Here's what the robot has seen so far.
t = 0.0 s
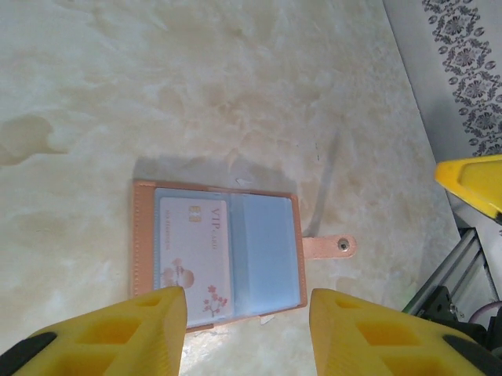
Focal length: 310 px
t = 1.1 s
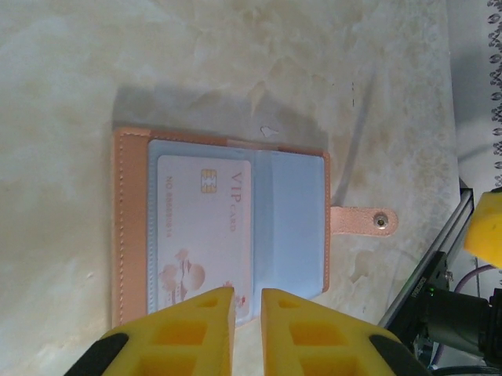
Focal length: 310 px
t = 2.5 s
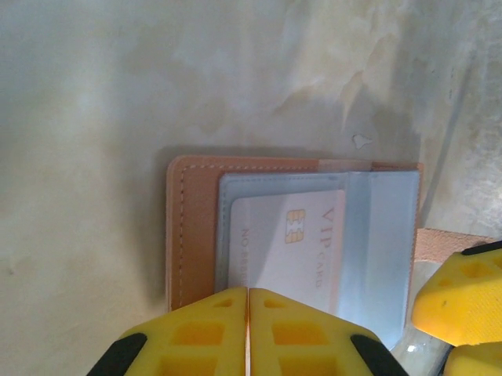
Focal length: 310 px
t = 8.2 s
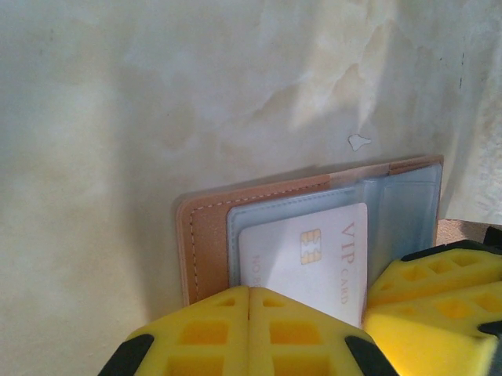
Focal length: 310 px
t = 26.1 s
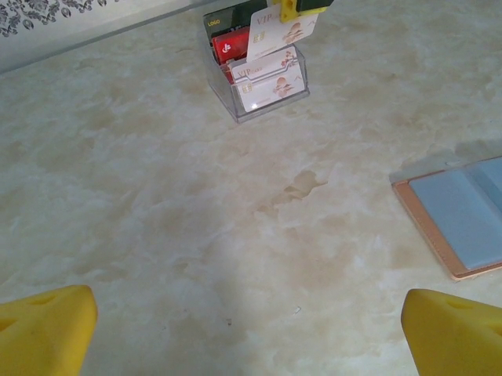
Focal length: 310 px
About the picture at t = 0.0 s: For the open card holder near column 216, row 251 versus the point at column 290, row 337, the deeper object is the point at column 290, row 337.
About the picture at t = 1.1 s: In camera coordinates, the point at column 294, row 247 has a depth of 19.5 cm.
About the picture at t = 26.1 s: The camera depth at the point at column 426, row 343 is 8.3 cm.
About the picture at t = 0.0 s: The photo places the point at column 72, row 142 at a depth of 19.5 cm.
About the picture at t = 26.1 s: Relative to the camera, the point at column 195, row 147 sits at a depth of 36.6 cm.
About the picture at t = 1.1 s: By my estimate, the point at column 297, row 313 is 7.4 cm from the camera.
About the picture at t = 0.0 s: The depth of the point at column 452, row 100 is 57.4 cm.
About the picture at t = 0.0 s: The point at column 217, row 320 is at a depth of 22.2 cm.
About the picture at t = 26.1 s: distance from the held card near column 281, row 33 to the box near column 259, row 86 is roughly 8.4 cm
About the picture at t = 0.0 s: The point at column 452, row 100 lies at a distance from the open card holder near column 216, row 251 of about 57.8 cm.
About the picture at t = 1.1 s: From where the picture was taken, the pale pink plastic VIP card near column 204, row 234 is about 14.9 cm away.
